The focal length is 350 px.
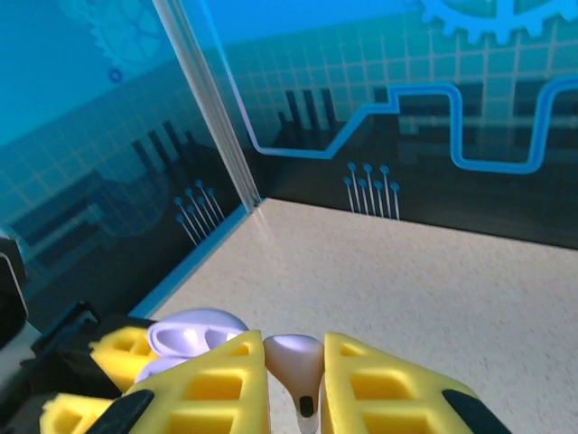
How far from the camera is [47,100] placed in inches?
23.83

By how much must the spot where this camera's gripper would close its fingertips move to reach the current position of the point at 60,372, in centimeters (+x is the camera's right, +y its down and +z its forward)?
(-10.8, 3.6, 6.9)

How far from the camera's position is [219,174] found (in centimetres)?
93.5

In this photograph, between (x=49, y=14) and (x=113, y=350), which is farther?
(x=49, y=14)

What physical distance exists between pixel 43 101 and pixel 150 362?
0.633 metres

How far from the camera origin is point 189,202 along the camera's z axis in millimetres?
876

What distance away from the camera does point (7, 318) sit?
146 millimetres

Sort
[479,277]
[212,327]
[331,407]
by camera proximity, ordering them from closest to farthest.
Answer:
[331,407] < [212,327] < [479,277]

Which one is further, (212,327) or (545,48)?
(545,48)

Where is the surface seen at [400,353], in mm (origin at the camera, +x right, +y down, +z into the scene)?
(169, 203, 539)

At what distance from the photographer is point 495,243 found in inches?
25.51

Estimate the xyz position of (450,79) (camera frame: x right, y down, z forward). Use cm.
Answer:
(24.6, -21.8, 54.0)

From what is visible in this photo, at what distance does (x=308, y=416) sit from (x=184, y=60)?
836 millimetres

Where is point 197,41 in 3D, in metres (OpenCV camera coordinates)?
(-0.207, -0.398, 0.780)

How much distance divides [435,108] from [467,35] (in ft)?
0.384

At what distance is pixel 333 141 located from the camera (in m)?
0.744

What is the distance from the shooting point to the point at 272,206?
952 millimetres

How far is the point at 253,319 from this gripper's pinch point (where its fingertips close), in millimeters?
600

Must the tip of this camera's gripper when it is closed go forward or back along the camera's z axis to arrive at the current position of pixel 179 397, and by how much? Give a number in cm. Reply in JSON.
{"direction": "back", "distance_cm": 3.1}

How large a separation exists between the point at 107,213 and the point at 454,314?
677mm

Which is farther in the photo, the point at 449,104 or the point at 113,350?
the point at 449,104

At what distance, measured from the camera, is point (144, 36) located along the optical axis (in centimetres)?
71.4

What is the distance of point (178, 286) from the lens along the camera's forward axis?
81.6 cm

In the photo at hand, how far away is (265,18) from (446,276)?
1.882 ft

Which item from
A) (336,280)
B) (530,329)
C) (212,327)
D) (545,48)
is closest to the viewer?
(212,327)

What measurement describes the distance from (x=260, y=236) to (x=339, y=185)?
22.4 centimetres

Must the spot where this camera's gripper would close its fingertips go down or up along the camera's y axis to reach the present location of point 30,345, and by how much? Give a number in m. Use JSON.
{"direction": "down", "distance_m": 0.025}
